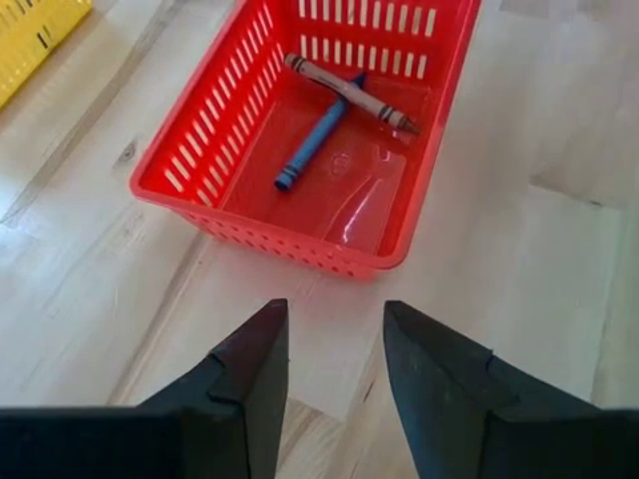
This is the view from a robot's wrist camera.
Query: From this vantage point, how far off is the red basket at (308, 127)? Reply in plain English.
Result: The camera is 0.243 meters from the red basket at (308, 127).
Query: The red basket at (308, 127) to the spot at pixel (253, 172), how far? Reply in plain English.
Result: Around 0.041 meters.
Query: Compute the depth of the spot at pixel (83, 273) in camera coordinates. Reply in plain English.
Result: That's 0.217 meters.
Query: The spot at pixel (21, 103) and the spot at pixel (253, 172): which of them is farther from the lens? Reply in plain English.
Result: The spot at pixel (21, 103) is farther.
Query: The spot at pixel (83, 273) to the spot at pixel (93, 124), how far? Reply in plain English.
Result: I'd say 0.102 meters.
